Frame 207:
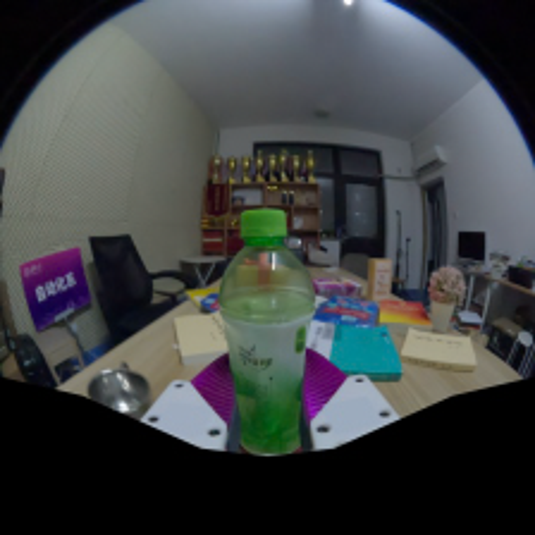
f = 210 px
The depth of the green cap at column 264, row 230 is 0.094 metres.
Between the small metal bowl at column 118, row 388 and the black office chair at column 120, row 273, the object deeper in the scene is the black office chair.
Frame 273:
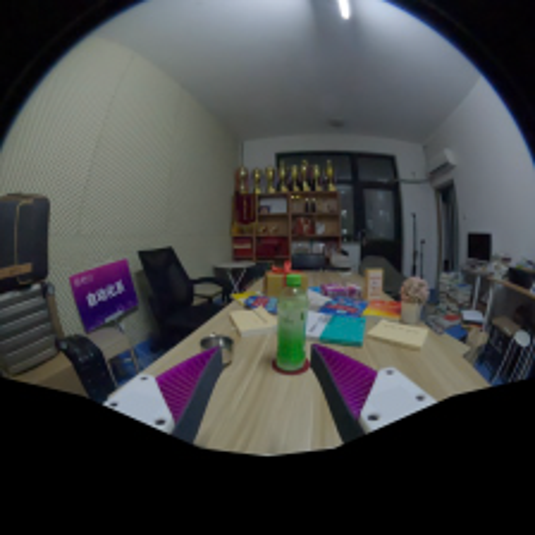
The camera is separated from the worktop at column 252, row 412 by 0.298 metres.
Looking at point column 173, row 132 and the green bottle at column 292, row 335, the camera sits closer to the green bottle at column 292, row 335.
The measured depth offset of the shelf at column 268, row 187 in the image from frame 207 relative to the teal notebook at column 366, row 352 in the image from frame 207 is 2.766 metres.
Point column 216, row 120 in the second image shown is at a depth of 2.604 metres.
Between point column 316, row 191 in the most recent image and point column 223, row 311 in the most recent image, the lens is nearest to point column 223, row 311 in the most recent image.
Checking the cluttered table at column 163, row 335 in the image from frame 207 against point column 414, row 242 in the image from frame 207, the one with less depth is the cluttered table at column 163, row 335 in the image from frame 207.
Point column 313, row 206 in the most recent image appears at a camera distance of 3.318 metres.
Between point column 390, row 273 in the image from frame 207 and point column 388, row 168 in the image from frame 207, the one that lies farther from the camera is point column 388, row 168 in the image from frame 207.
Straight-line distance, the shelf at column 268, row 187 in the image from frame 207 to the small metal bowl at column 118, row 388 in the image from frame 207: 3.241 metres.
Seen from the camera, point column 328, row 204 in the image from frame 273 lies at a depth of 3.297 metres.
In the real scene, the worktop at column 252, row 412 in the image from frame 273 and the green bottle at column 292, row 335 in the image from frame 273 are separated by 0.177 metres, point to point.
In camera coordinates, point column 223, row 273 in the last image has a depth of 3.066 metres.
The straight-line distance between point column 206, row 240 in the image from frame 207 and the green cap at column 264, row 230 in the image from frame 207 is 3.258 metres.
